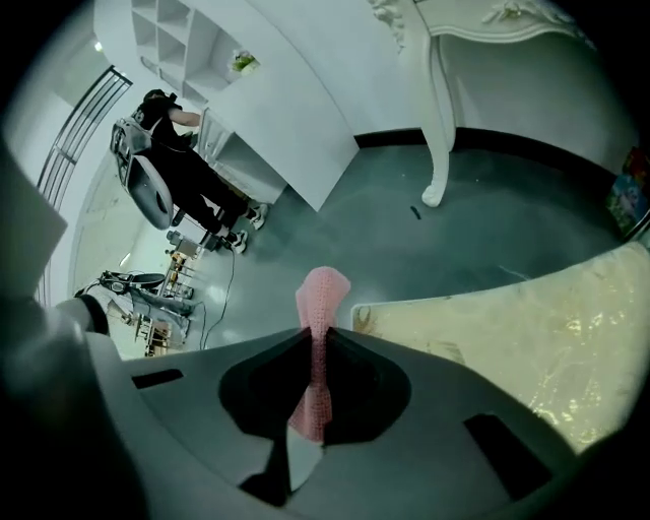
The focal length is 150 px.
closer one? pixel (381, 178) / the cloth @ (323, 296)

The cloth @ (323, 296)

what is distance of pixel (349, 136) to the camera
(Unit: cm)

Approximately 86.0 centimetres

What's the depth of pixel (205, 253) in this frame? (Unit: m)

Approximately 2.248 metres

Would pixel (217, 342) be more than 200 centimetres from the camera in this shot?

Nope

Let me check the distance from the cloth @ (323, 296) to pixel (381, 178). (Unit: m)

Approximately 0.810 metres

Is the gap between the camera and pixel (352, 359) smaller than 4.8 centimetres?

Nope

